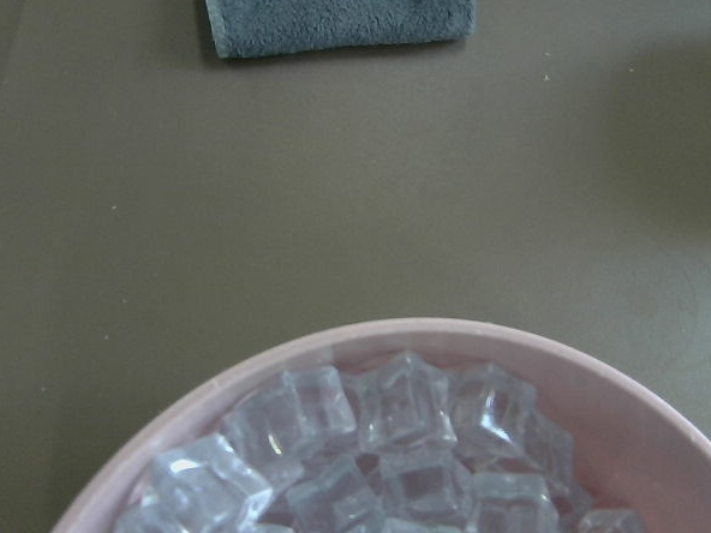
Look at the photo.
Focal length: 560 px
Give the pixel coordinates of the grey cloth.
=> (339, 12)
